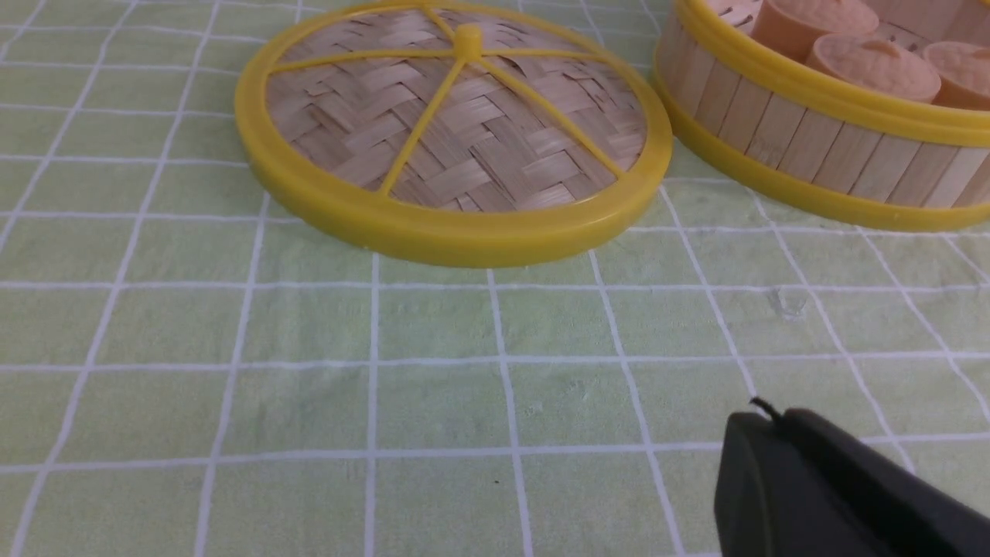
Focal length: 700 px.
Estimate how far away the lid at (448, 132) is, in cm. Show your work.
Physical size ~ 21.1 cm
Edge pixels: (238, 111), (669, 156)
Size in the image = sqrt((669 - 238)**2 + (156 - 111)**2) = 433 px
Distance = focal length * physical size / size in the image = 700 * 21.1 / 433 = 34.1 cm
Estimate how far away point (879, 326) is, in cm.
31.0
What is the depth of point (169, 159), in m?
0.321
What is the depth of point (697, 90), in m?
0.377
